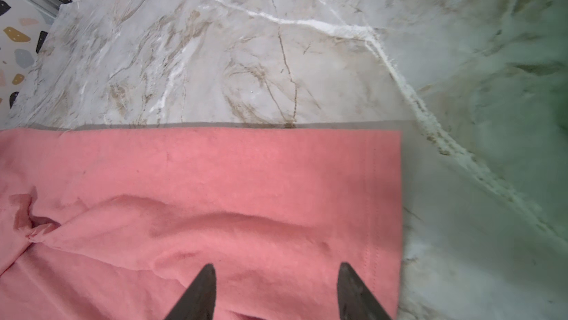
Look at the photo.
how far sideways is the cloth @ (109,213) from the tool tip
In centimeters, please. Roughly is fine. Left 18 cm.
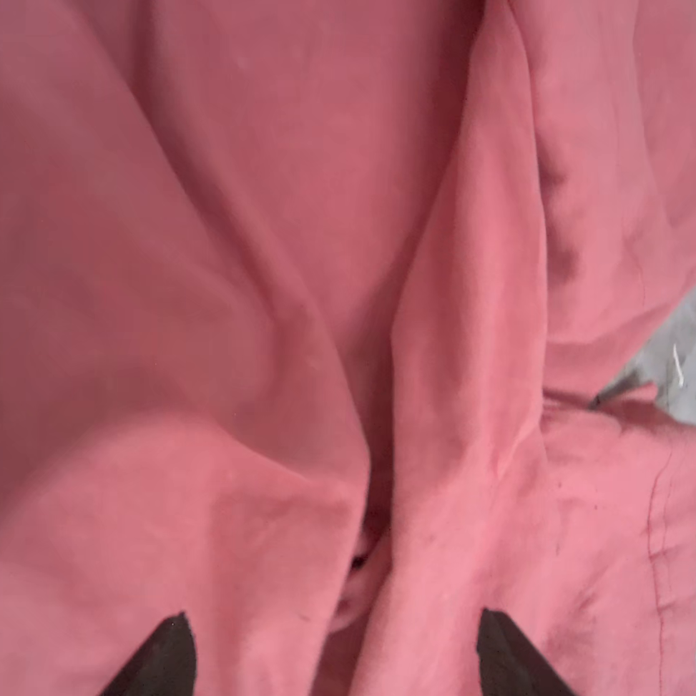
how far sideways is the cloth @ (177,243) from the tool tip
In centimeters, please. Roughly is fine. Left 5 cm.
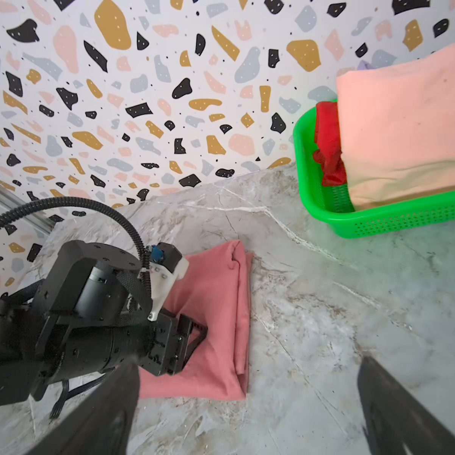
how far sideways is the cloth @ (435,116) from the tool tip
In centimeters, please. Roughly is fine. Right 23 cm.
